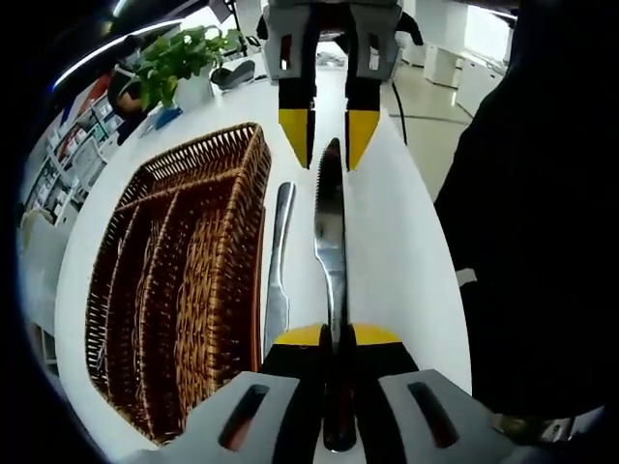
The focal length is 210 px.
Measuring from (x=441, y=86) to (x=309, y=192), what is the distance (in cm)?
352.6

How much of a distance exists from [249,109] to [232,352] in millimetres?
441

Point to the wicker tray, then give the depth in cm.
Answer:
(179, 290), 15.7 cm

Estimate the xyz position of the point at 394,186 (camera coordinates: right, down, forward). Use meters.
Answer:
(0.070, -0.056, 0.207)

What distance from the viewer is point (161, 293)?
135 millimetres

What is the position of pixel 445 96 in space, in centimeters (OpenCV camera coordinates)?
(158.3, -193.4, 194.4)

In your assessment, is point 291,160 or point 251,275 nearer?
point 251,275

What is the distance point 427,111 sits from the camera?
5.428 ft

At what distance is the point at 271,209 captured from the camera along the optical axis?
203 mm

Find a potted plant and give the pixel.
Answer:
(179, 58)

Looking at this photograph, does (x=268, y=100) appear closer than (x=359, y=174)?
No

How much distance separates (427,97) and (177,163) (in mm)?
2731

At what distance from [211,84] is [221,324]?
0.748 m

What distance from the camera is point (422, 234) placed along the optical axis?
176 millimetres

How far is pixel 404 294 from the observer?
5.94 inches

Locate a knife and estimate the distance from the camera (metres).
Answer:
(331, 227), 0.137 metres

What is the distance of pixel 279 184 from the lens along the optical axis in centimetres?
22.0

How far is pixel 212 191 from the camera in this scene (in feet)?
0.596

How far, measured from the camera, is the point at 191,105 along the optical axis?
44.9 cm

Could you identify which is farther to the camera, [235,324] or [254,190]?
[254,190]
